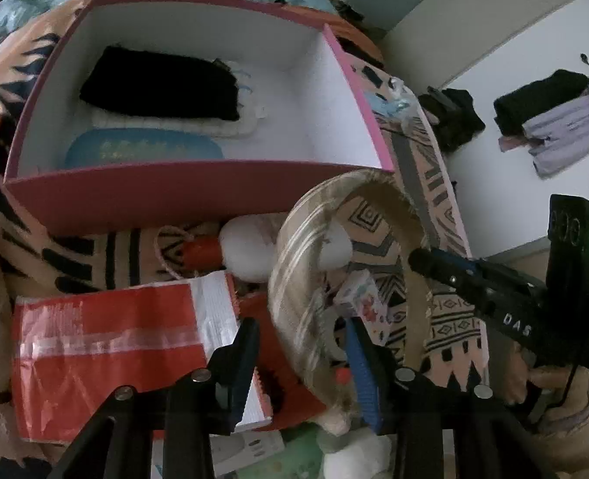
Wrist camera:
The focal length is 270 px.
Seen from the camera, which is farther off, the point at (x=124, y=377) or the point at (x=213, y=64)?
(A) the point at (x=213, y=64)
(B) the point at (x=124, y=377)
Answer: (A)
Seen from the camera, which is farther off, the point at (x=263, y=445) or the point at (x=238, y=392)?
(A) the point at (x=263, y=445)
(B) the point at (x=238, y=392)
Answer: (A)
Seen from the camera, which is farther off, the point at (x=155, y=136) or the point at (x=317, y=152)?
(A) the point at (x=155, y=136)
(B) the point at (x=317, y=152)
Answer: (B)
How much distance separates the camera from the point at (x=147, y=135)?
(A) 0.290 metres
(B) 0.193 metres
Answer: (B)
